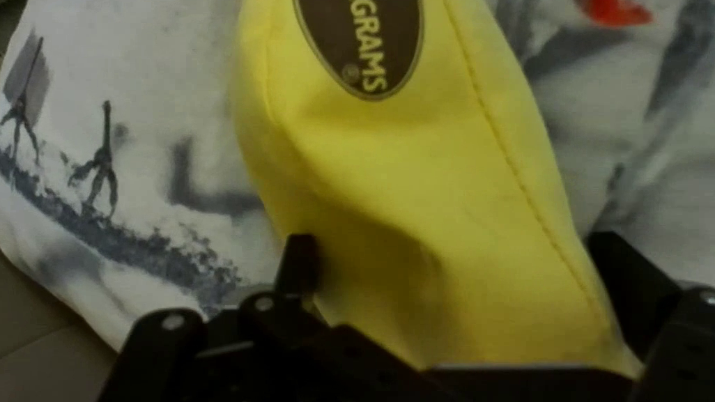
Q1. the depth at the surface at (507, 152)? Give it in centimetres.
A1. 13 centimetres

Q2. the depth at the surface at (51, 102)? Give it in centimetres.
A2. 21 centimetres

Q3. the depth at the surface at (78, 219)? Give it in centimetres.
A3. 21 centimetres

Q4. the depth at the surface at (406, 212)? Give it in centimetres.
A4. 12 centimetres

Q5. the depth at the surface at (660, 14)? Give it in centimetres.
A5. 14 centimetres

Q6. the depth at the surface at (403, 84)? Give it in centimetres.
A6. 12 centimetres

